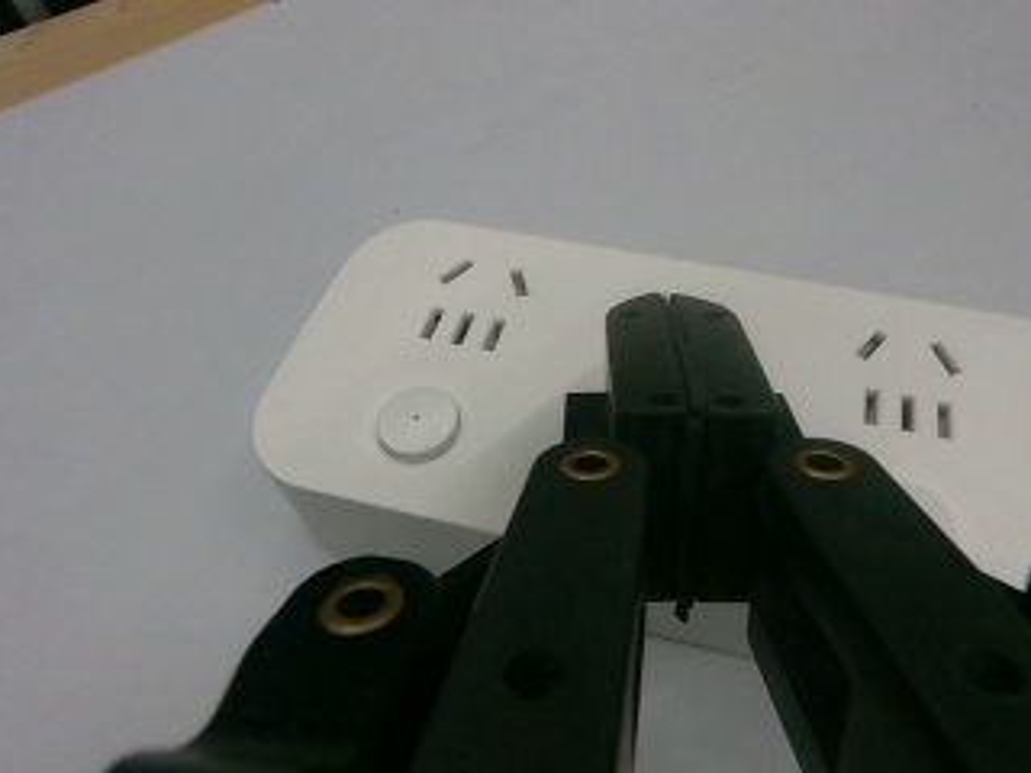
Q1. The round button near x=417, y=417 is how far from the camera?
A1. 12.4 cm

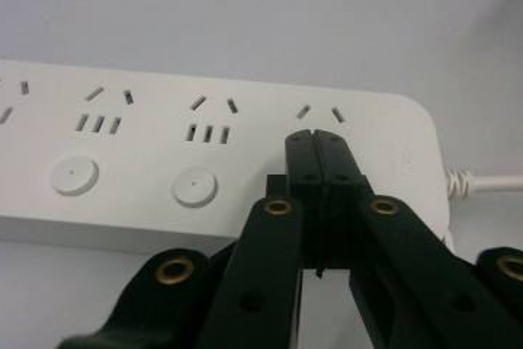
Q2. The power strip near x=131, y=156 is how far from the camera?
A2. 11.4 cm

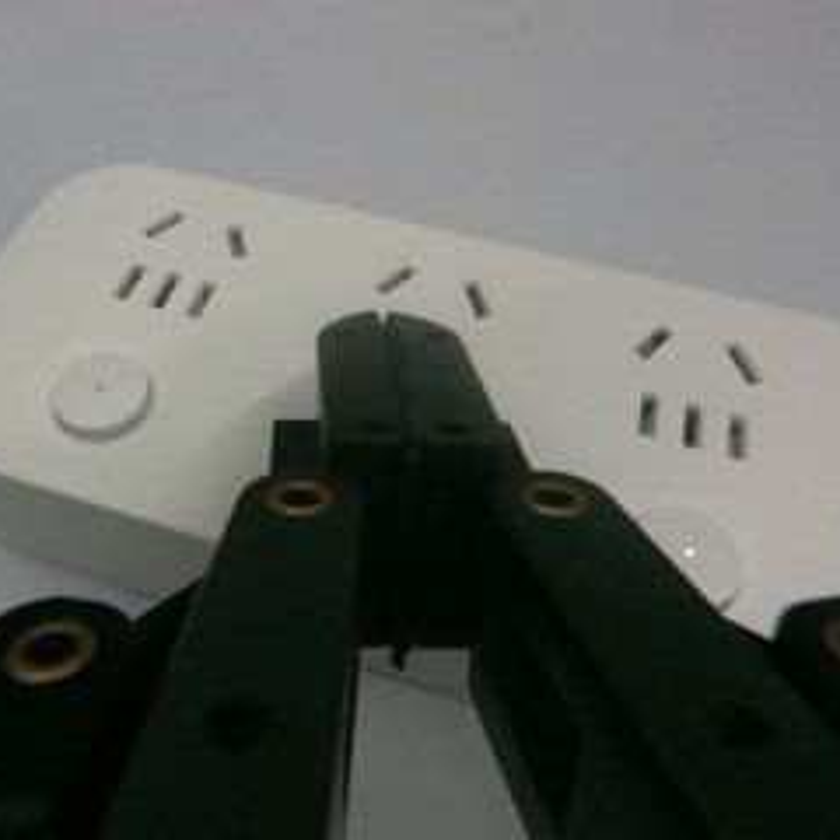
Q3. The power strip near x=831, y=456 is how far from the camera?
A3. 10.9 cm

